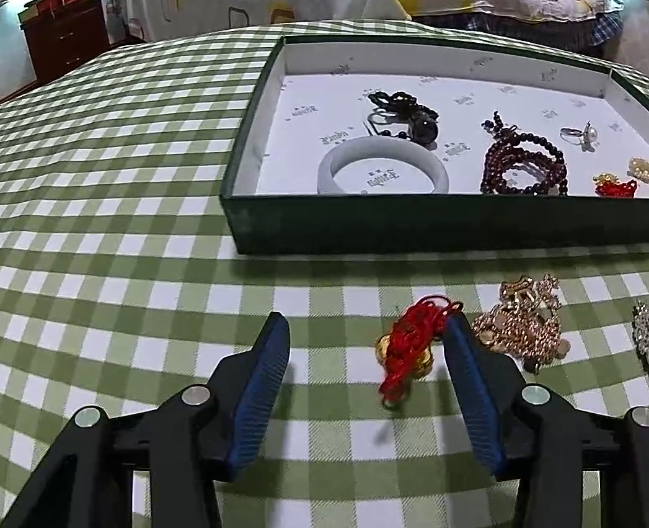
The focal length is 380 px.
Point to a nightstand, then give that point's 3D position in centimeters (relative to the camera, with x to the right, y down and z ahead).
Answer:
(67, 32), at (-135.3, -109.8, 133.8)

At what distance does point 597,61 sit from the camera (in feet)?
1.467

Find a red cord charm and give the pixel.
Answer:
[413,339]

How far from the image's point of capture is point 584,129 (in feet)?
0.768

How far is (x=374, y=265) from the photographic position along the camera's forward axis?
0.168 metres

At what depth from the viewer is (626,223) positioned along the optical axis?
0.153m

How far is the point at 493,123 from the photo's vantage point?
0.804ft

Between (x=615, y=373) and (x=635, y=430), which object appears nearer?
(x=635, y=430)

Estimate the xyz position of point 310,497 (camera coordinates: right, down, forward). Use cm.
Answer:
(-0.6, 7.6, 10.8)

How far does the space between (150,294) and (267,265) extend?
0.056 metres

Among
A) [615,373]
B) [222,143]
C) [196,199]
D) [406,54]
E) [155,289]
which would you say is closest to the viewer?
[615,373]

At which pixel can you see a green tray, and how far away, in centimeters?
(478,224), 15.5 centimeters

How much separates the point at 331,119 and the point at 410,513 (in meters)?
0.230

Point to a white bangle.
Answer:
[382,176]

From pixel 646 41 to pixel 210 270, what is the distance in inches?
73.75

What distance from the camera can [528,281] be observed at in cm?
15.5

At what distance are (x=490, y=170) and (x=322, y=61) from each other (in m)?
0.181

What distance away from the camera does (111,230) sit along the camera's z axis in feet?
0.614

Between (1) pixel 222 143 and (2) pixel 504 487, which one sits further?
(1) pixel 222 143

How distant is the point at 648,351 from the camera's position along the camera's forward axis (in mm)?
122

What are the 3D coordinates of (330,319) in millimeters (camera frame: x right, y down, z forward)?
(2, 22, 152)
